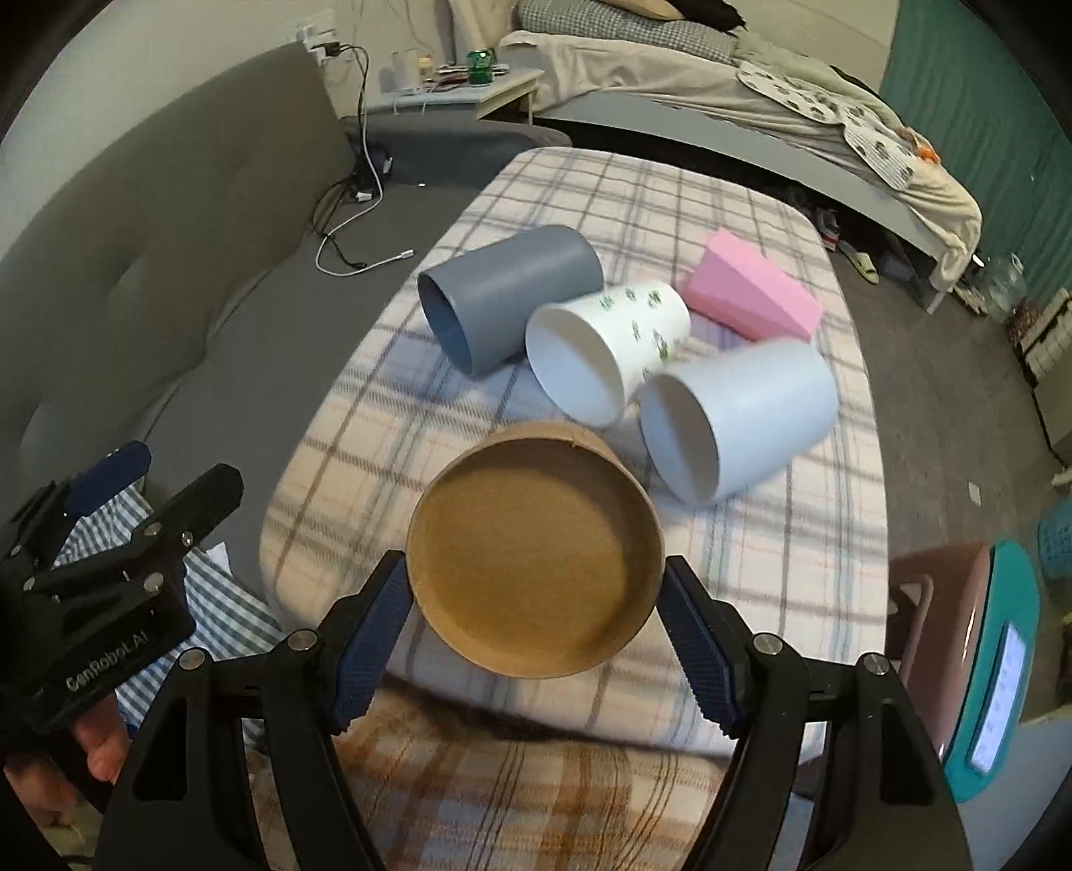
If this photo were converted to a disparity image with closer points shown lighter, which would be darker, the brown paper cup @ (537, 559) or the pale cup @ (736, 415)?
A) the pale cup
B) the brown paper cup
A
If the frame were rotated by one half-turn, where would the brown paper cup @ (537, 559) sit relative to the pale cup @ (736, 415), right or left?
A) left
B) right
B
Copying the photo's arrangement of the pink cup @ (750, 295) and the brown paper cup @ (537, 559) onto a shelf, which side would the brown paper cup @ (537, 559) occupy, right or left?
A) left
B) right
A
